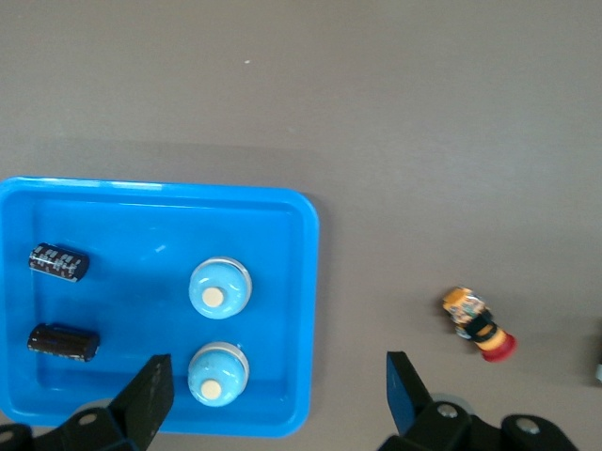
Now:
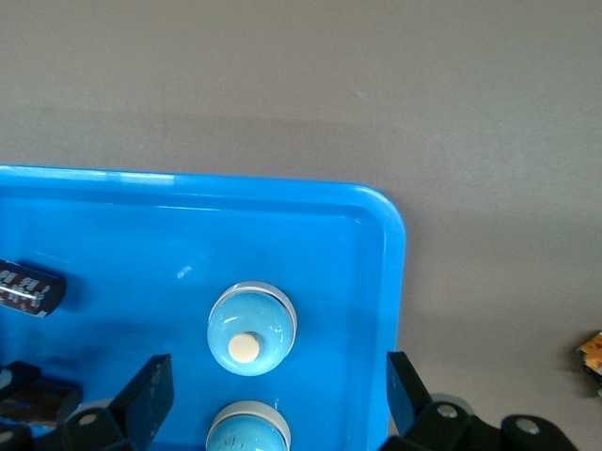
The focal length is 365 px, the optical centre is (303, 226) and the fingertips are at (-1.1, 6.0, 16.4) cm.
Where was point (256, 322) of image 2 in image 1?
[221, 282]
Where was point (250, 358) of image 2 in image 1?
[216, 304]
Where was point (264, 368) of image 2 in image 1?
[227, 313]
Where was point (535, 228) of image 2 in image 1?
[410, 218]
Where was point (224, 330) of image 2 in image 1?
[200, 286]
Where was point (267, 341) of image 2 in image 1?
[228, 294]
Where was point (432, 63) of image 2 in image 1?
[338, 109]
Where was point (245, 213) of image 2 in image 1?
[214, 210]
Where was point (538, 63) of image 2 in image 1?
[407, 109]
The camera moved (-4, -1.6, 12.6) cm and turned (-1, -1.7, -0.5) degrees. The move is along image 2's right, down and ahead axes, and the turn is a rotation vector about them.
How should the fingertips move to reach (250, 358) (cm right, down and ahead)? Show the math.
Same point in image 1: (216, 304)
Lens distortion: small
With the camera's turn undone = (216, 304) rotated by (1, 1.7, 0.5) degrees = (227, 296)
Parallax in y = 296 - 358 = -62 px
Pixels from centre = 296 - 226 = 70 px
Depth = (focal length * move down - pixels from centre * move ahead) / parallax = (365 * (-1.6) - 70 * 12.6) / (-62) = (-584 - 882) / (-62) = -1466 / (-62) = 23.6 cm
Right of the camera = (x - centre x) * depth / focal length = (250 - 303) * 23.6 / 365 = -3.4 cm
Down from the camera = (y - centre y) * depth / focal length = (358 - 226) * 23.6 / 365 = 8.5 cm
From the fingertips = (right, down, depth) - fingertips = (-3.4, 8.5, 23.6) - (-1.1, 6.0, 16.4) = (-2.3, 2.5, 7.2) cm
Is that point where the fingertips would close? no
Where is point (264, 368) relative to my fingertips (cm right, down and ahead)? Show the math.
Same point in image 1: (227, 313)
Lens distortion: small
With the camera's turn undone = (227, 313) rotated by (1, 1.7, 0.5) degrees = (238, 305)
Parallax in y = 305 - 368 = -63 px
Pixels from centre = 305 - 226 = 79 px
Depth = (focal length * move down - pixels from centre * move ahead) / parallax = (365 * (-1.6) - 79 * 12.6) / (-63) = (-584 - 995.4) / (-63) = -1579.4 / (-63) = 25.1 cm
Right of the camera = (x - centre x) * depth / focal length = (264 - 303) * 25.1 / 365 = -2.7 cm
Down from the camera = (y - centre y) * depth / focal length = (368 - 226) * 25.1 / 365 = 9.8 cm
From the fingertips = (right, down, depth) - fingertips = (-2.7, 9.8, 25.1) - (-1.1, 6.0, 16.4) = (-1.6, 3.8, 8.7) cm
Is that point where the fingertips would close? no
